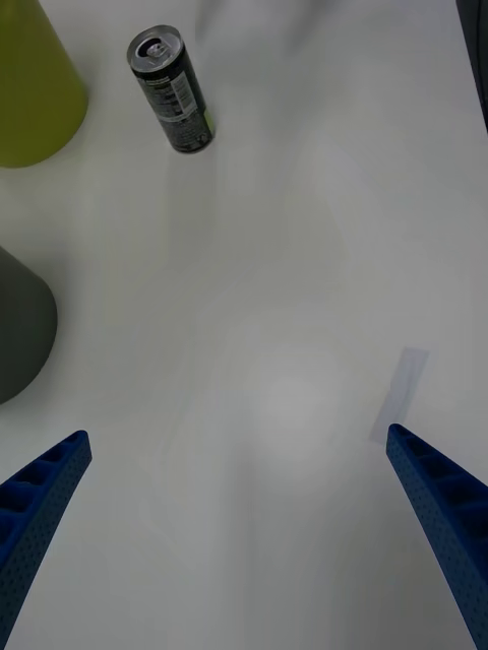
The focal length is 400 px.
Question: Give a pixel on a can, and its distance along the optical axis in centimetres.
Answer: 170,90, 36.7 cm

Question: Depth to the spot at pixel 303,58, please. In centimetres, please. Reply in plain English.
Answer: It's 45.0 cm away.

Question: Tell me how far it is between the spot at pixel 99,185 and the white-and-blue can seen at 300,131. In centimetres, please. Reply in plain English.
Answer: The camera can't see the white-and-blue can from here.

